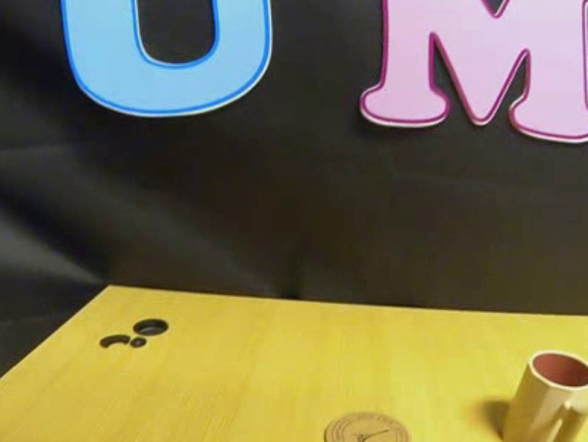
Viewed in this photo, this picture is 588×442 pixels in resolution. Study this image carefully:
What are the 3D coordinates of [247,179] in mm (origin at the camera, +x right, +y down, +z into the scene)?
(-64, -65, 650)

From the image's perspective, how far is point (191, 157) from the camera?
2.090ft

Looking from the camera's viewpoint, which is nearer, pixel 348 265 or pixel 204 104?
pixel 204 104

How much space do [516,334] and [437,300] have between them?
0.145 m

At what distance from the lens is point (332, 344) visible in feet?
1.992

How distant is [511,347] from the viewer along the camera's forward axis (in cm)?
61.5

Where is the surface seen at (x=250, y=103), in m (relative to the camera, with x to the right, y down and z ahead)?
(-0.053, -0.177, 0.604)

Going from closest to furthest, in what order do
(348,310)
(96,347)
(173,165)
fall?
(96,347)
(173,165)
(348,310)

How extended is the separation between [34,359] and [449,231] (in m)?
0.611

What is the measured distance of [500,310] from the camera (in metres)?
0.723

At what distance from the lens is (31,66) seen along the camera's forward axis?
0.572m

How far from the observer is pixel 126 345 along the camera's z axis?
56.8 cm

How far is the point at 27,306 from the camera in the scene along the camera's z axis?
0.676m

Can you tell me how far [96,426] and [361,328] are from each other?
1.302ft

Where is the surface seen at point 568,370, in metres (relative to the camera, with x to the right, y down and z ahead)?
(0.297, 0.161, 0.412)

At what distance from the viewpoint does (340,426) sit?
17.07 inches

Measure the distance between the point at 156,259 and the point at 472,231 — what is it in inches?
19.18

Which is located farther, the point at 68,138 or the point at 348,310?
the point at 348,310

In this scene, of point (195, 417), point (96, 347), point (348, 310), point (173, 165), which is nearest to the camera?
point (195, 417)

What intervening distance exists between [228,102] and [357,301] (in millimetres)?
390

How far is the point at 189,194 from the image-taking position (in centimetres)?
66.2

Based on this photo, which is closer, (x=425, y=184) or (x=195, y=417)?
(x=195, y=417)

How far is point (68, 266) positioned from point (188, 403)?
1.250 feet
